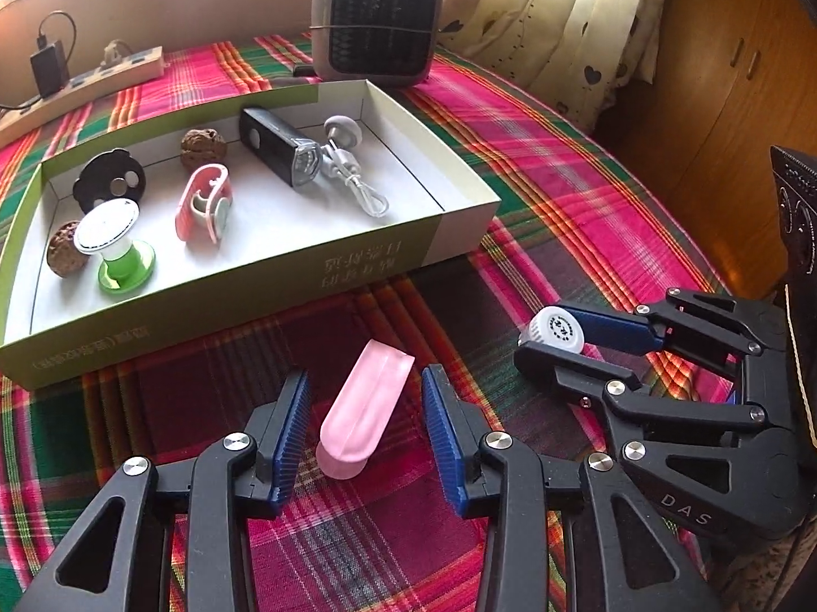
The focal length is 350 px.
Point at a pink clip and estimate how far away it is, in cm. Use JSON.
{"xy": [354, 425], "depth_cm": 10.0}
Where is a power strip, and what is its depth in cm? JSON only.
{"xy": [144, 66], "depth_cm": 28.5}
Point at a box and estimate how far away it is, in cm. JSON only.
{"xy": [414, 168], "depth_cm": 20.8}
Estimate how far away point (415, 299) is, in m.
0.159
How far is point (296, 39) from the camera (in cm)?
41.2
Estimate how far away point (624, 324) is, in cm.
12.2
